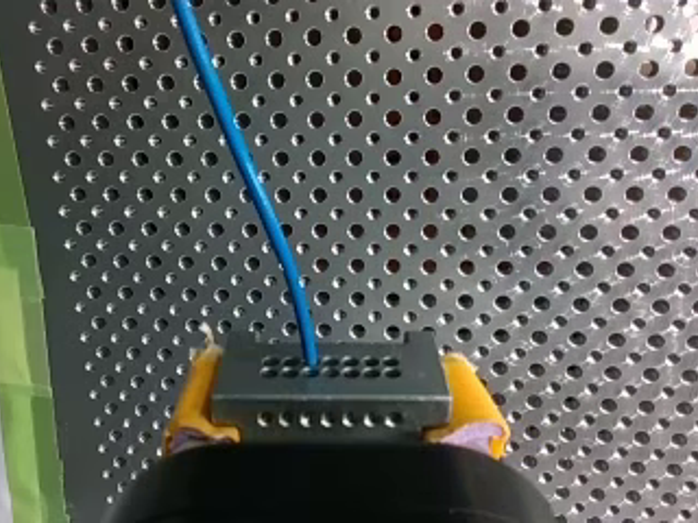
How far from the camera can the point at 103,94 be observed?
35.5 cm

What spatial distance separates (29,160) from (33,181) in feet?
0.041

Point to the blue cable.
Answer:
[260,205]

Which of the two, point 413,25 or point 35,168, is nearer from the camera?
point 413,25

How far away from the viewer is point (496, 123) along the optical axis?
13.26 inches

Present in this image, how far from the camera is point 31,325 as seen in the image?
40.6 centimetres

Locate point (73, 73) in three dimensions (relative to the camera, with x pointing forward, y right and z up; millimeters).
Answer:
(354, -149, 102)

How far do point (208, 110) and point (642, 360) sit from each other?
272 millimetres

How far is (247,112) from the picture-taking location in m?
0.349

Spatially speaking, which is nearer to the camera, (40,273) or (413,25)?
(413,25)

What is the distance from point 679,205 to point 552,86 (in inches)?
3.49

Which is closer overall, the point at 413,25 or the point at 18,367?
the point at 413,25

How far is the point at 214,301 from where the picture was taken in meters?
0.386

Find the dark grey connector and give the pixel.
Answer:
(330, 386)

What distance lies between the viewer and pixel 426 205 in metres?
0.354

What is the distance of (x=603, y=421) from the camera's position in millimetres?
380

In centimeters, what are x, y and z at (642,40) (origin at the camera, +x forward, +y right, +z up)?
(31.8, 13.7, 10.3)

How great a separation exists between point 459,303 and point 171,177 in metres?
0.176

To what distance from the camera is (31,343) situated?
41.0 cm
